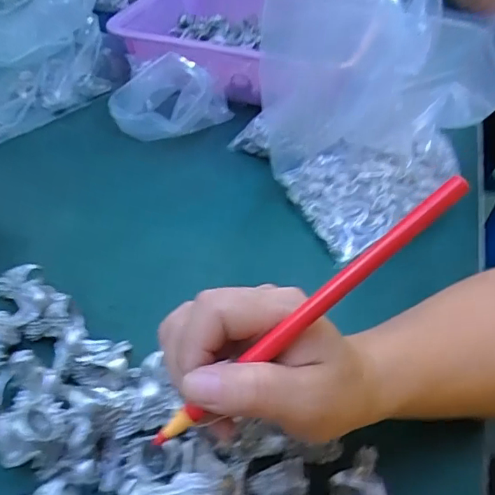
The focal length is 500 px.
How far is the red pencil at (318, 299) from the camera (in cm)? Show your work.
Edge pixels: (155, 444), (465, 178)
Real size parallel to the image plane: about 17.3 cm
Size in pixels = sqrt((465 - 155)^2 + (444 - 178)^2) = 408 px
Distance = focal length * real size / size in pixels = 500 * 17.3 / 408 = 21.2 cm
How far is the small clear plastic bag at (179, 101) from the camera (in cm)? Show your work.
Edge pixels: (119, 128), (213, 79)
Real size parallel to the image plane: about 11.7 cm
Size in pixels = sqrt((213 - 119)^2 + (128 - 79)^2) = 106 px
Distance = focal length * real size / size in pixels = 500 * 11.7 / 106 = 55.2 cm
